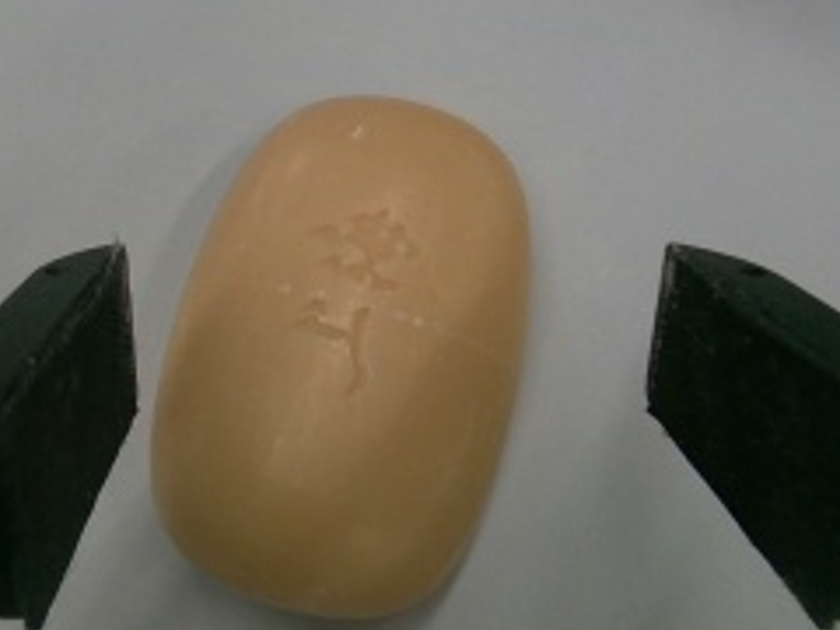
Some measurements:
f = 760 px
For the soap, the width is 0.058 m.
Measured from the camera, the soap is 0.120 m away.
At its longest, the soap measures roughly 0.090 m.
